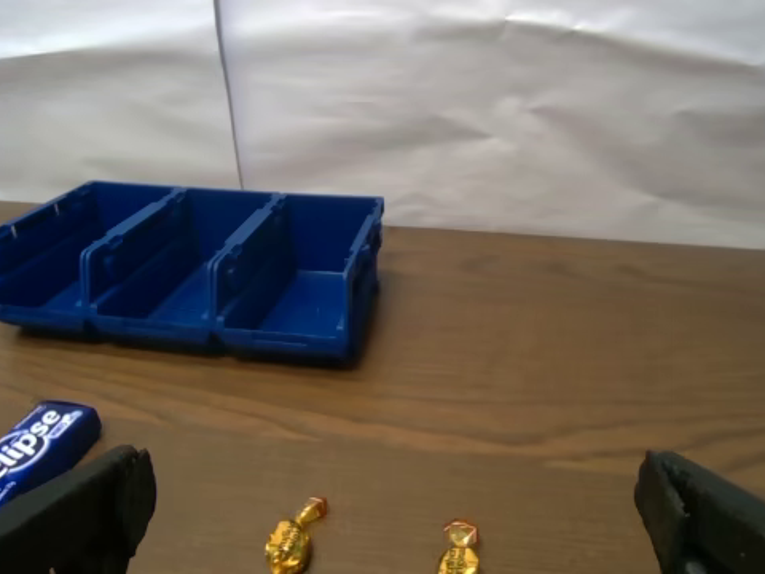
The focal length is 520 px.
Estimate the position of the gold-wrapped candy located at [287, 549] with respect to the gripper's fingertips: three numbers x, y, z in cm, camera axes x right, y up, z backward. -> [-5.6, -9.6, -15.6]
